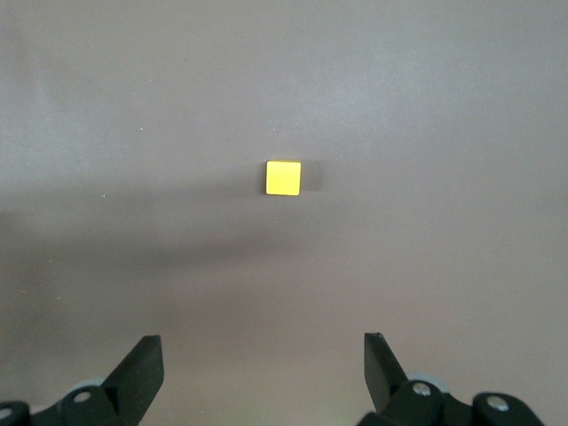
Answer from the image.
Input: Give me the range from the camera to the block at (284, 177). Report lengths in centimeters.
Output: About 52.0 centimeters from the camera.
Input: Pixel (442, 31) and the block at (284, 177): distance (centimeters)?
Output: That's roughly 31.7 centimeters.
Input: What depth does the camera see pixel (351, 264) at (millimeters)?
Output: Approximately 593 millimeters.
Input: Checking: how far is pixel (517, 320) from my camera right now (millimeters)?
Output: Pixel (517, 320) sits about 605 millimeters away.
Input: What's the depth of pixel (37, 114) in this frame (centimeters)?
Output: Approximately 55.1 centimeters.
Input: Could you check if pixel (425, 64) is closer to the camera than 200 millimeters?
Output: nope
